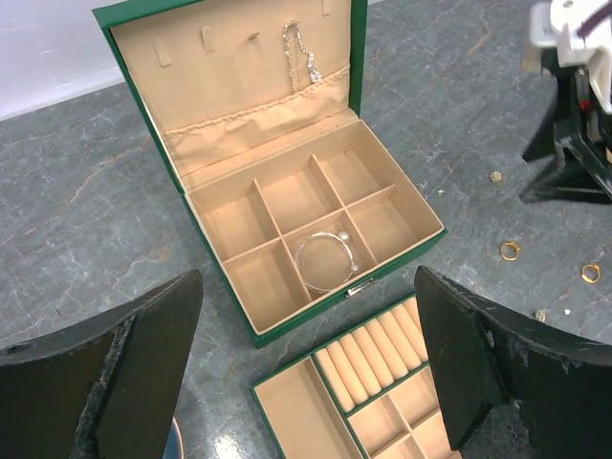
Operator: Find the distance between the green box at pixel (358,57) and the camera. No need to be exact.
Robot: Roughly 40 cm
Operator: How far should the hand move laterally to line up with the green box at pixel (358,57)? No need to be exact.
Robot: Right 5 cm
